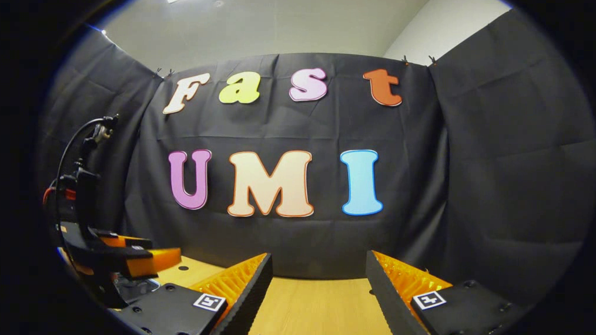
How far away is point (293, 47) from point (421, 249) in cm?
289.5

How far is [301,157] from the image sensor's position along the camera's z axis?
841mm

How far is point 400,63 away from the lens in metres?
0.945

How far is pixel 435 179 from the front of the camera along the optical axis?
30.05 inches

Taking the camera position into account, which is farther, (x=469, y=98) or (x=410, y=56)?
(x=410, y=56)

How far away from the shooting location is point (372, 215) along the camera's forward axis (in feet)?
2.495

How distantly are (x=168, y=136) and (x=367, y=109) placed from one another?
3.708ft

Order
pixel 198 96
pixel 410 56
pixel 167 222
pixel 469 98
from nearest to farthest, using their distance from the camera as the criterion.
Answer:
pixel 469 98
pixel 167 222
pixel 198 96
pixel 410 56

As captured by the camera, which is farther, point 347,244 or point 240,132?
point 240,132

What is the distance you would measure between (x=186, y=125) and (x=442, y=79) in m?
1.554

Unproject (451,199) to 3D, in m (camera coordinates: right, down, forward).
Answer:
(0.774, 0.185, 0.713)

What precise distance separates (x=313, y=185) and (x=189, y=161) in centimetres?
65.5

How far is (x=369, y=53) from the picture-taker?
6.980ft

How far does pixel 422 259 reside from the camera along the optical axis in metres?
0.700

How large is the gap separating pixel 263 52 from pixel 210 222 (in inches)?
104.01

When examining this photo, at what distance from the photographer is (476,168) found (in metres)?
0.569

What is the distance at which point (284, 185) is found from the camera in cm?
81.8

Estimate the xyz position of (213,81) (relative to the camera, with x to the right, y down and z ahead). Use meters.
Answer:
(-0.557, -0.622, 1.007)

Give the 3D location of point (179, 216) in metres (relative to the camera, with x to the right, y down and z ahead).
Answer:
(-0.635, 0.281, 0.825)

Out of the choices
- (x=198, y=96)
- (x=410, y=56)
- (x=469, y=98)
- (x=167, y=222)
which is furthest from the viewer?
(x=410, y=56)

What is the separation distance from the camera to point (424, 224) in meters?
0.741

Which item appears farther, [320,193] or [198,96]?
[198,96]

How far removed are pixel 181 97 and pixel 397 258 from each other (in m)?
1.629
